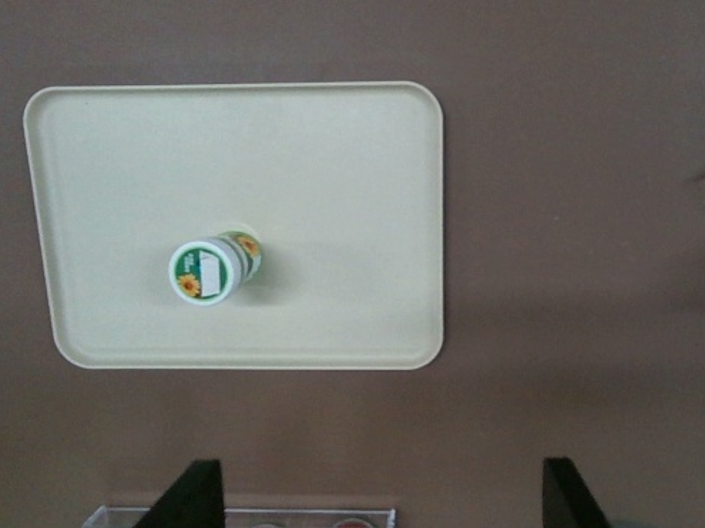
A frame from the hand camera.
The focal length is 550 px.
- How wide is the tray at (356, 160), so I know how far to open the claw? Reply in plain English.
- 27.1 centimetres or so.
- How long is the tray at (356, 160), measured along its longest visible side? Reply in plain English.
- Looks like 38.4 centimetres.
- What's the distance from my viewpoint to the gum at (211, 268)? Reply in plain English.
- 44.2 centimetres.
